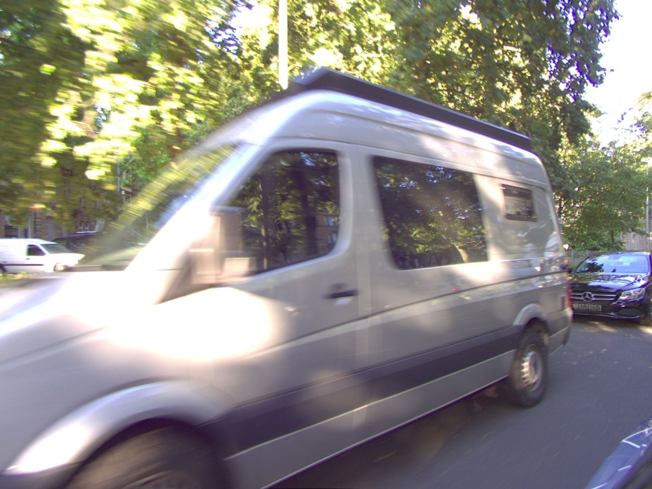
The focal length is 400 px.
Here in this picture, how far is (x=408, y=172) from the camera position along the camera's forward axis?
293cm

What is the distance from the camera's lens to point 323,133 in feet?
8.24

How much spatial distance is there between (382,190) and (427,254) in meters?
0.64

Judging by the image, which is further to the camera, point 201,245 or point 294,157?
point 294,157

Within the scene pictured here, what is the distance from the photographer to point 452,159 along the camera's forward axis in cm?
341

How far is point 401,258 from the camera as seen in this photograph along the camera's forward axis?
109 inches

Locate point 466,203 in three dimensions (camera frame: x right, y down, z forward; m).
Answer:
(1.17, -0.33, 3.40)

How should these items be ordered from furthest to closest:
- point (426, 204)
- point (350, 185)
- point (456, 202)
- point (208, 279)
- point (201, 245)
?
point (208, 279) → point (456, 202) → point (426, 204) → point (350, 185) → point (201, 245)

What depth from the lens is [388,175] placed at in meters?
2.91

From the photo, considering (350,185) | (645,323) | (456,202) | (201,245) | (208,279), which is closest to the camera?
(201,245)

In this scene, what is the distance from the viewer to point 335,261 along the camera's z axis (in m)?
2.40

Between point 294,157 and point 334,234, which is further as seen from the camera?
point 294,157

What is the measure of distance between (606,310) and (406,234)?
7.32 m

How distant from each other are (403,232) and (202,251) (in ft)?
4.80

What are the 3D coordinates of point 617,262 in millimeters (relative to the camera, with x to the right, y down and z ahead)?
(6810, 403, 9739)

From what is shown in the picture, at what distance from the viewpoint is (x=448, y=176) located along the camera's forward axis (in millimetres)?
3262

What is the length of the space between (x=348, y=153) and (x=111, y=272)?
1.55 meters

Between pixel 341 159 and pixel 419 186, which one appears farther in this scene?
pixel 419 186

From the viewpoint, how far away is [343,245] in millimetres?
2433

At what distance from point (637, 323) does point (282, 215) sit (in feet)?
28.8

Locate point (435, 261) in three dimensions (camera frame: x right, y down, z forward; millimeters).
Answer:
(813, 117, 3037)

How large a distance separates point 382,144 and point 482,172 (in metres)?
1.36

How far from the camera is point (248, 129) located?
92.6 inches
